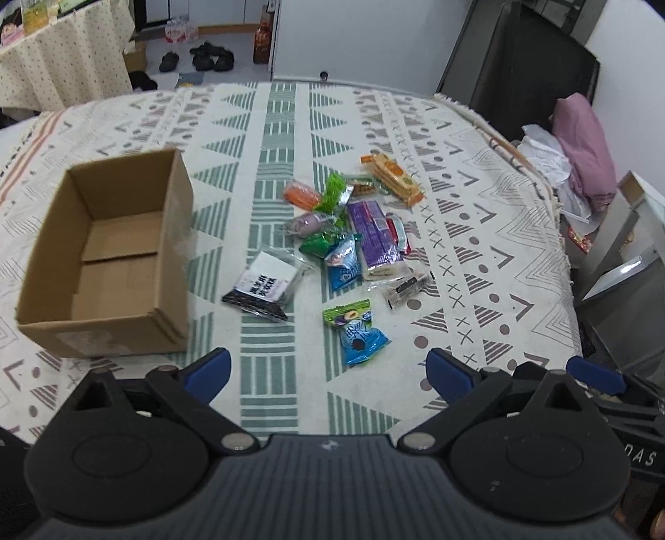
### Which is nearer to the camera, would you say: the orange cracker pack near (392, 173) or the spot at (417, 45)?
The orange cracker pack near (392, 173).

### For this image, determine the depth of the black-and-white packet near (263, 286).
29.4 cm.

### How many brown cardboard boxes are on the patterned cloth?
There is one brown cardboard box on the cloth.

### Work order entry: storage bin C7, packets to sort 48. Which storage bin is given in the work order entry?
The storage bin is C7.

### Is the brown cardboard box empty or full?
The cardboard box is empty.

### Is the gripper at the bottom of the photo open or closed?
The gripper is open.

